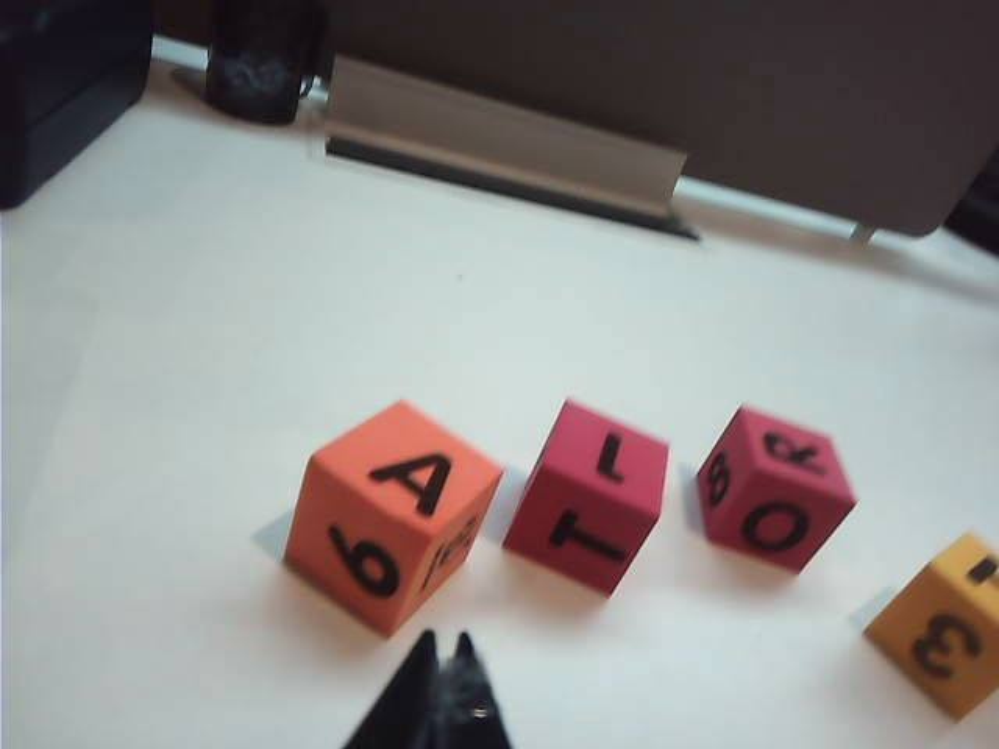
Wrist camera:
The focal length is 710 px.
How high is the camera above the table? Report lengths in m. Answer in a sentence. The camera is 0.222m above the table.
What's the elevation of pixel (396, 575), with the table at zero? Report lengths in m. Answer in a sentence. Measured up from the table, pixel (396, 575) is at 0.030m.
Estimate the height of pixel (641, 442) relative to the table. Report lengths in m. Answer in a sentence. Pixel (641, 442) is 0.051m above the table.
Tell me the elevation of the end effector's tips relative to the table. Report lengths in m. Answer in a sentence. The fingertips are 0.138m off the table.
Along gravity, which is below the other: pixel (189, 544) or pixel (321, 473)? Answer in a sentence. Of pixel (189, 544) and pixel (321, 473), pixel (189, 544) is lower.
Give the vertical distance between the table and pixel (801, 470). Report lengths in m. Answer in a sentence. Measured up from the table, pixel (801, 470) is at 0.051m.
